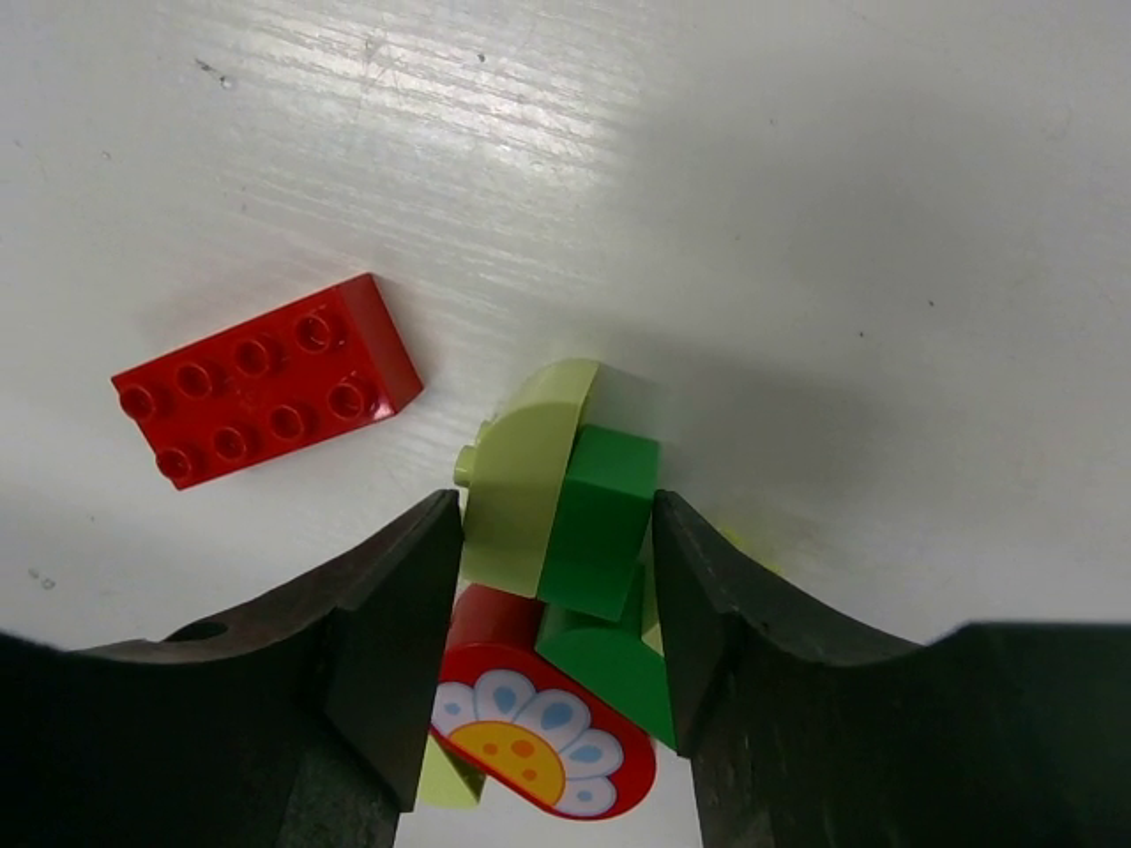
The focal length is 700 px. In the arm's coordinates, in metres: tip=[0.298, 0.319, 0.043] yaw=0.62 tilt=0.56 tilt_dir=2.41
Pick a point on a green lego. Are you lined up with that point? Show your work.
Green lego: at (603, 516)
Spot straight below the gripper: (553, 508)
Gap right in the picture ≈ 0.011 m
Gap up in the picture ≈ 0.000 m
Picture right, in the arm's axes = (cos(yaw), sin(yaw)) = (cos(0.62), sin(0.62)) = (0.814, 0.581)
Picture up, in the arm's axes = (-sin(yaw), cos(yaw)) = (-0.581, 0.814)
Move = gap right × picture right + gap up × picture up = 0.011 × (0.814, 0.581) + 0.000 × (-0.581, 0.814) = (0.009, 0.006) m
New position = tip + move = (0.298, 0.319) + (0.009, 0.006) = (0.307, 0.325) m
Distance to move = √(0.009² + 0.006²) = 0.011 m
Lined up (within 0.02 m)? 0.011 < 0.02, so yes
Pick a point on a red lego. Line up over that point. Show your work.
Red lego: at (315, 370)
Spot straight below the gripper: (553, 508)
Gap right in the picture ≈ -0.055 m
Gap up in the picture ≈ 0.027 m
Picture right, in the arm's axes = (cos(yaw), sin(yaw)) = (cos(0.62), sin(0.62)) = (0.814, 0.581)
Picture up, in the arm's axes = (-sin(yaw), cos(yaw)) = (-0.581, 0.814)
Move = gap right × picture right + gap up × picture up = -0.055 × (0.814, 0.581) + 0.027 × (-0.581, 0.814) = (-0.060, -0.010) m
New position = tip + move = (0.298, 0.319) + (-0.060, -0.010) = (0.238, 0.309) m
Distance to move = √((-0.060)² + (-0.010)²) = 0.061 m
Lined up before the move (within 0.02 m)? 0.061 ≥ 0.02, so no
